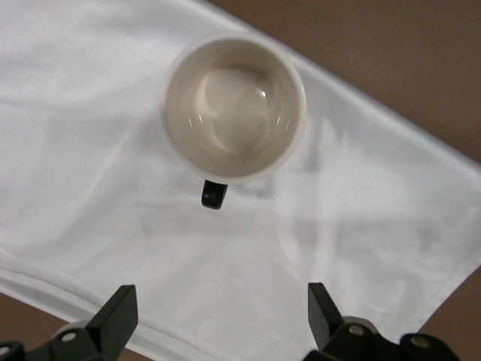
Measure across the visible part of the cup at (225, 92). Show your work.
Real span ~ 10.7 cm
Edges: (199, 42), (268, 174)
Apparent span = sqrt((268 - 199)**2 + (174 - 42)**2) = 149 px
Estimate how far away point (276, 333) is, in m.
0.331
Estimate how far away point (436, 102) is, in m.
0.263
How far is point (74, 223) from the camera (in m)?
0.309
